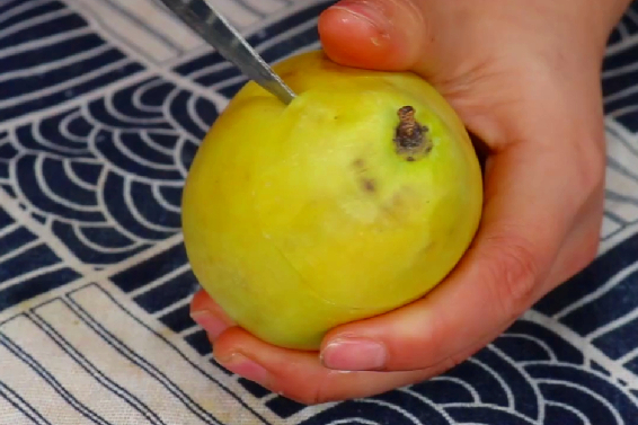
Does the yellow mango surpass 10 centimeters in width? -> No.
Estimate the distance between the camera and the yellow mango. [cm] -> 44.3 centimeters.
